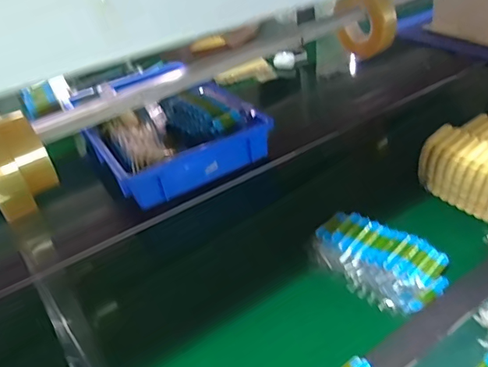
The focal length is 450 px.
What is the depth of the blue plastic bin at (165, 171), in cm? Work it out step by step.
Opposite edges: (117, 187), (273, 120)
Real size ≈ 35.3 cm
Size in the image = sqrt((273 - 117)^2 + (187 - 120)^2) = 170 px
Depth = focal length * real size / size in the image = 450 * 35.3 / 170 = 93.4 cm
